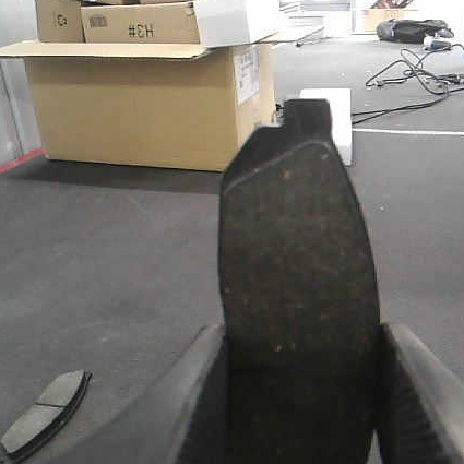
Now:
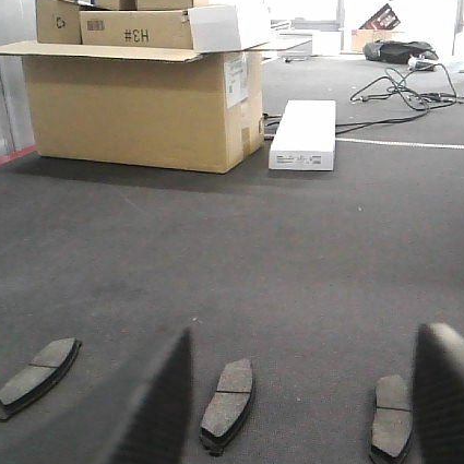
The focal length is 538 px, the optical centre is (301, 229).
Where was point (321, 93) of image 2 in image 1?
[335, 79]
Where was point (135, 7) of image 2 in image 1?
[139, 0]
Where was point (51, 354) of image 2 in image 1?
[59, 390]
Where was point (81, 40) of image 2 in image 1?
[84, 38]
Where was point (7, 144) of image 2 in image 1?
[14, 148]
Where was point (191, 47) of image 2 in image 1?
[198, 42]
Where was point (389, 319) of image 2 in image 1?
[421, 338]
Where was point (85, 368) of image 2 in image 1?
[96, 405]
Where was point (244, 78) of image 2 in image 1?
[254, 70]
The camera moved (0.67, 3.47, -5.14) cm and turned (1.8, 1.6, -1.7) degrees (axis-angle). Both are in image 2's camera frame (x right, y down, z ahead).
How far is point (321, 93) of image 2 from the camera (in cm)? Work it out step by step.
In image 1: (335, 79)
Lens distortion: small
With the camera's turn undone = (335, 79) rotated by (-1.8, -1.6, 1.7) degrees = (324, 98)
Disparity in y = 98 - 93 = 5 px, too small to triangulate
Depth by eye: about 215.8 cm
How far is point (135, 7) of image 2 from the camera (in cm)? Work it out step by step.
In image 1: (139, 0)
Lens distortion: small
With the camera's turn undone = (139, 0) rotated by (-1.8, -1.6, 1.7) degrees = (131, 13)
Disparity in y = 13 - 7 = 6 px, too small to triangulate
Depth by eye: about 113.2 cm
